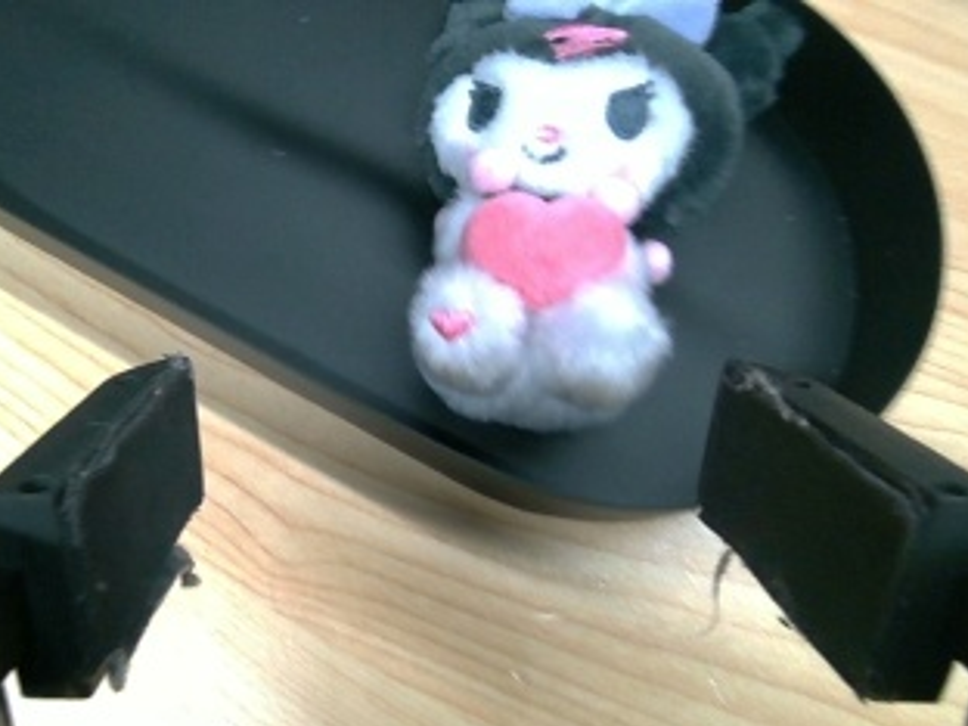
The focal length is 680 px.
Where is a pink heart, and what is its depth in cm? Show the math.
Position in the image: (544, 243)
Endpoints: (466, 251), (625, 251)
Apparent size = 625 - 466 = 159 px
Real size ≈ 3.0 cm
Depth = focal length * real size / apparent size = 680 * 3.0 / 159 = 12.8 cm
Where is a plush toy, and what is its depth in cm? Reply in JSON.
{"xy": [591, 110], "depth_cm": 14.2}
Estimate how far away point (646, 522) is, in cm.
16.6
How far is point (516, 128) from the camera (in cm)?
14.6
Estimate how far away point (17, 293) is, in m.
0.18
